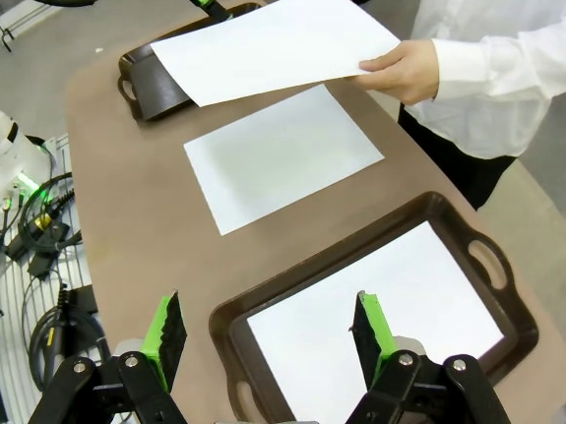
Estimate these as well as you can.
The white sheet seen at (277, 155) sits 601 mm from the camera.
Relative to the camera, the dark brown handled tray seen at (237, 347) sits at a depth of 447 mm.
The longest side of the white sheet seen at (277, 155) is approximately 291 mm.
